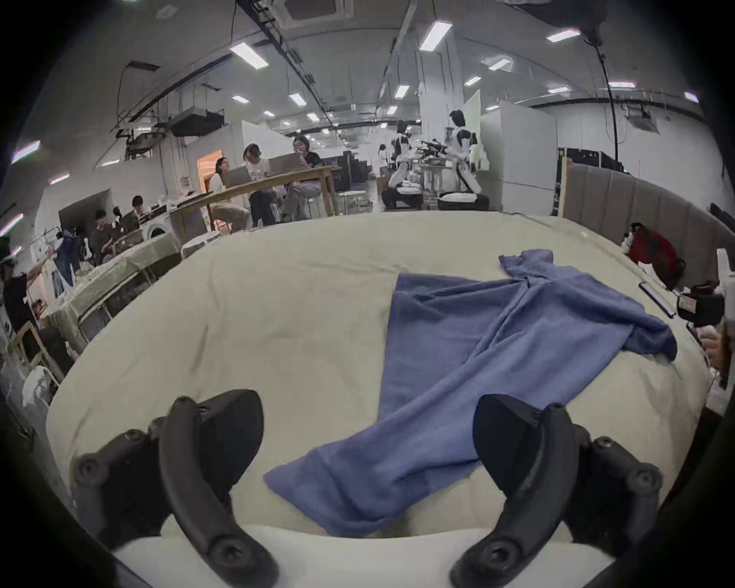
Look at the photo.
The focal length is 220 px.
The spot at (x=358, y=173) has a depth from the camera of 713.5 cm.
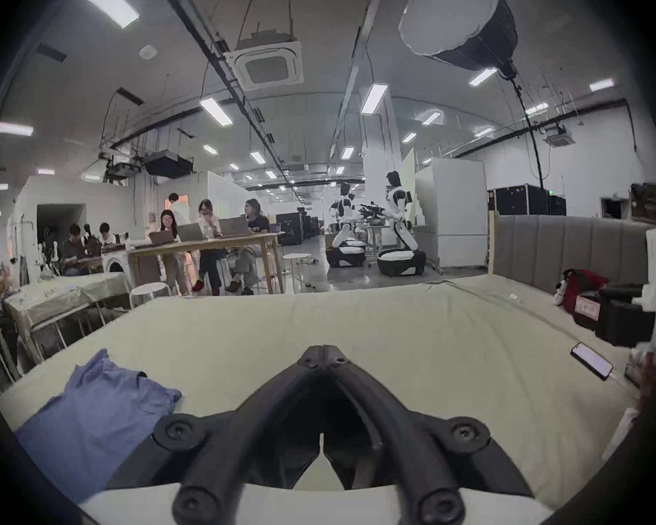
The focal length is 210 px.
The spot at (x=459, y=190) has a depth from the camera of 263.8 cm.
